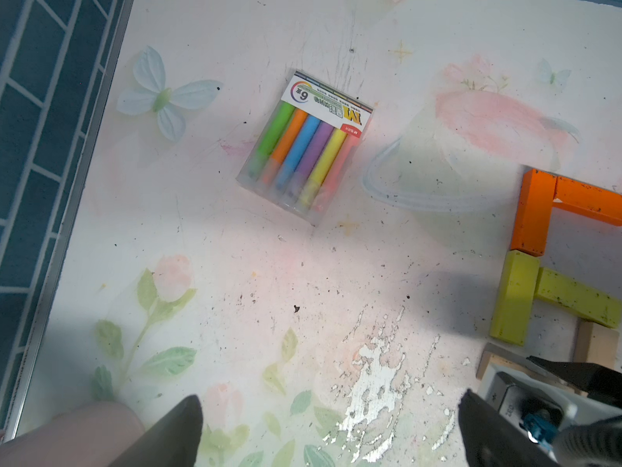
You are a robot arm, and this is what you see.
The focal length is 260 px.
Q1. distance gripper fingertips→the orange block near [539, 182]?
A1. 0.332 m

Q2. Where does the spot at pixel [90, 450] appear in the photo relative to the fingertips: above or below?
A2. below

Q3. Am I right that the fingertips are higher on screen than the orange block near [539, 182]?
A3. no

